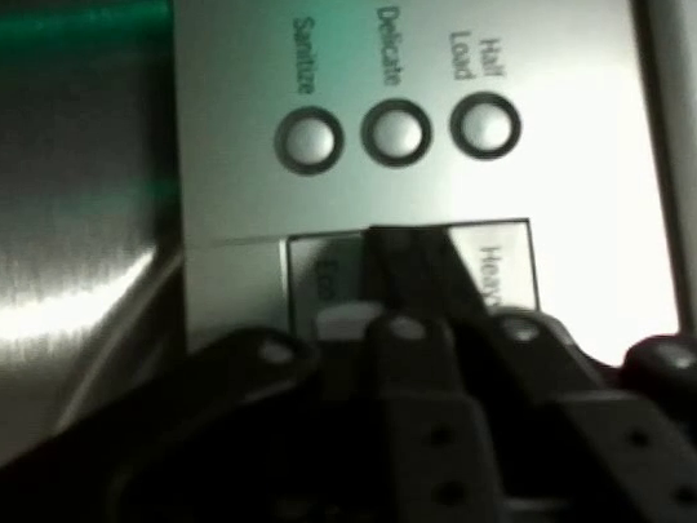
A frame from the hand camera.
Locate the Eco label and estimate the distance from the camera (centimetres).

(x=329, y=269), 18.0 cm

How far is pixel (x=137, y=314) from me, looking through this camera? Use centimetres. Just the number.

19.3

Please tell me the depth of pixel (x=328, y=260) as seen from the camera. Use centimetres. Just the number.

18.0

